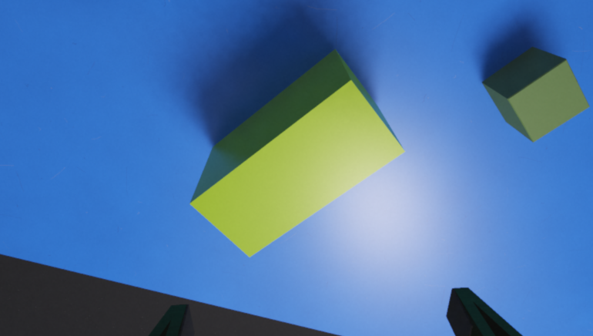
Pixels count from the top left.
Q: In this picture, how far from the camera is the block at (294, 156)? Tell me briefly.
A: Somewhere near 20.0 centimetres.
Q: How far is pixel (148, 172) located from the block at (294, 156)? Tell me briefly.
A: About 13.2 centimetres, straight-line.
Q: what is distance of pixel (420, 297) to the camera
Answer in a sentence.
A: It's roughly 34.2 centimetres from the lens.
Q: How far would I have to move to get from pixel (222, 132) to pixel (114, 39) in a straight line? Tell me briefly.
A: approx 8.4 centimetres
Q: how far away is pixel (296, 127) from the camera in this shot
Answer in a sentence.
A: The camera is 19.3 centimetres from pixel (296, 127).
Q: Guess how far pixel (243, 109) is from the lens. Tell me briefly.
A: Roughly 26.2 centimetres.
